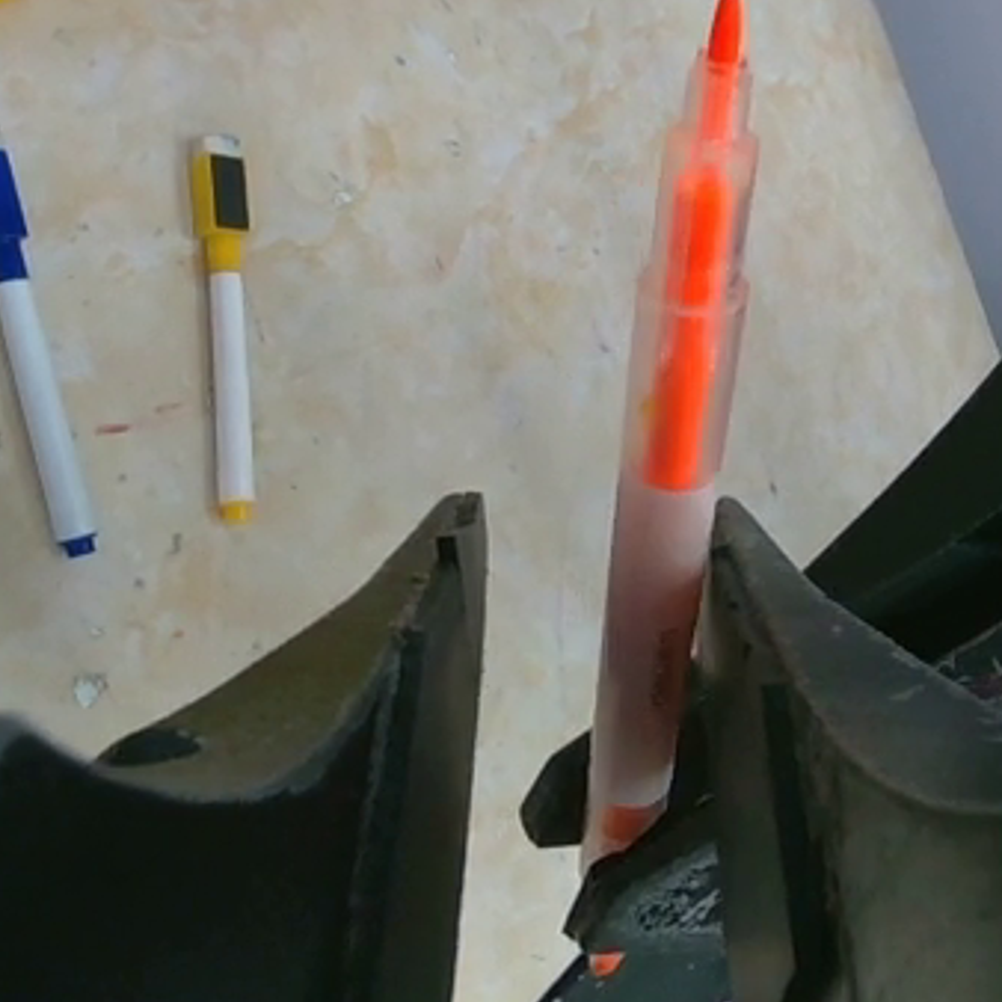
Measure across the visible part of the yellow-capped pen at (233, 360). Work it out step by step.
Actual span: about 11.2 cm
Edge pixels: (215, 137), (247, 521)
Span in the image = sqrt((247 - 215)^2 + (521 - 137)^2) = 385 px
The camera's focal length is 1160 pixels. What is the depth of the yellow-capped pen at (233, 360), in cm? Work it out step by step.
Distance from the camera = focal length * actual span / span in the image = 1160 * 11.2 / 385 = 33.7 cm
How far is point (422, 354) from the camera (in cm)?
39.2
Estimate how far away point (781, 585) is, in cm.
10.9
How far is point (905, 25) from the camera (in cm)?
74.9
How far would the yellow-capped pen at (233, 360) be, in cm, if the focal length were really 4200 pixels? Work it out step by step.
Distance from the camera = focal length * actual span / span in the image = 4200 * 11.2 / 385 = 122.2 cm
